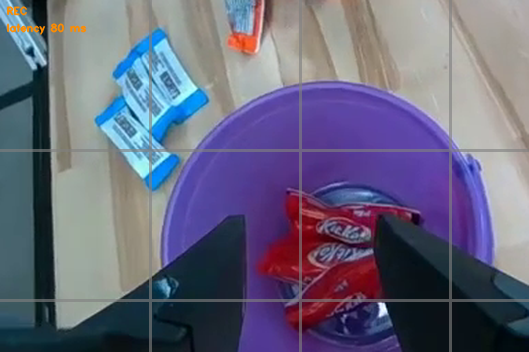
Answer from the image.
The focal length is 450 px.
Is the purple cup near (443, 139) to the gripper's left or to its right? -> right
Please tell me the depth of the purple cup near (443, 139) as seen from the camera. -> 18.9 cm
